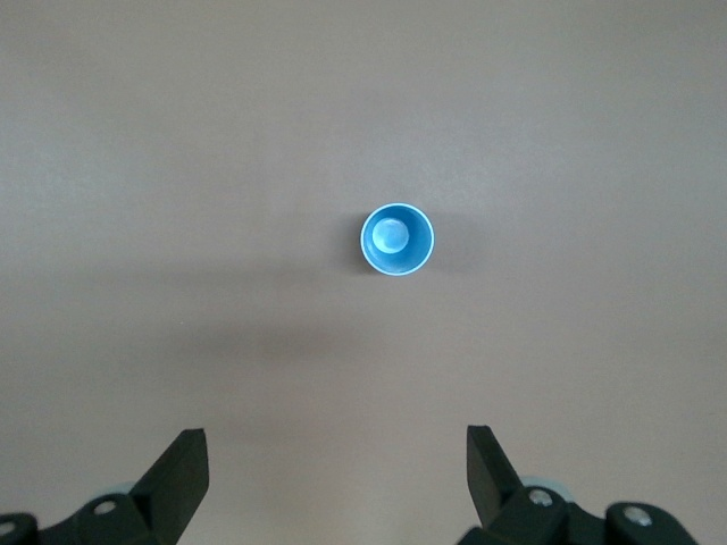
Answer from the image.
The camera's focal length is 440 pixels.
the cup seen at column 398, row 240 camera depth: 22.6 in
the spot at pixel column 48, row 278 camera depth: 23.0 in
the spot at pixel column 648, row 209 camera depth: 22.5 in
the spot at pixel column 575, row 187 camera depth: 22.4 in
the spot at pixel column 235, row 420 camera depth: 24.2 in
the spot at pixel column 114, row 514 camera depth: 4.0 in
